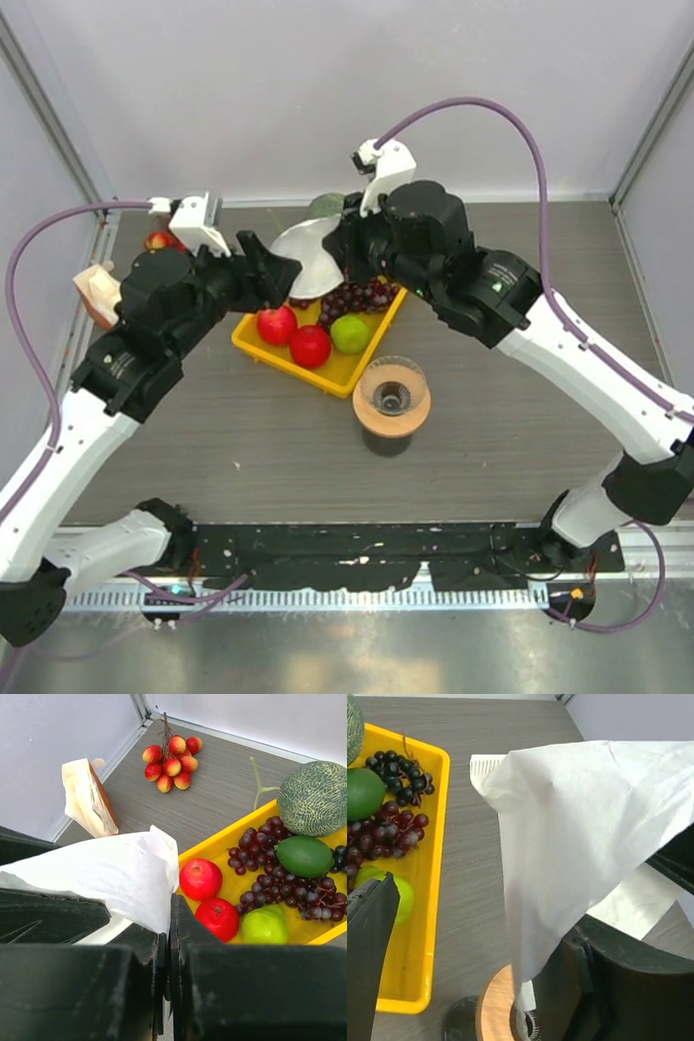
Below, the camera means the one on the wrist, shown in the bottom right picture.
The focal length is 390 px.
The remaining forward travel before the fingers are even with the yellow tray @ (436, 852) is 23 centimetres.
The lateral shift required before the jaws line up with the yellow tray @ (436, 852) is 3 centimetres to the left.
